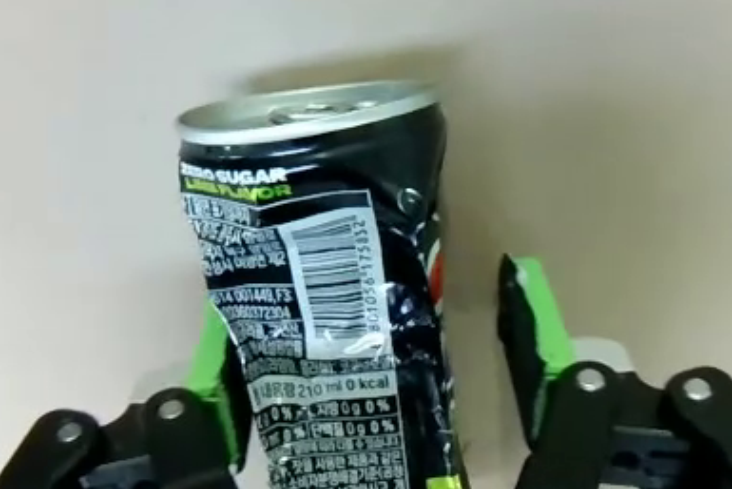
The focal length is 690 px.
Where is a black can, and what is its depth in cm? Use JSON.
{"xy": [310, 187], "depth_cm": 11.5}
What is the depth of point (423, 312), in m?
0.12
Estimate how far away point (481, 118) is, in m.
0.15
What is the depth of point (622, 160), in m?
0.15
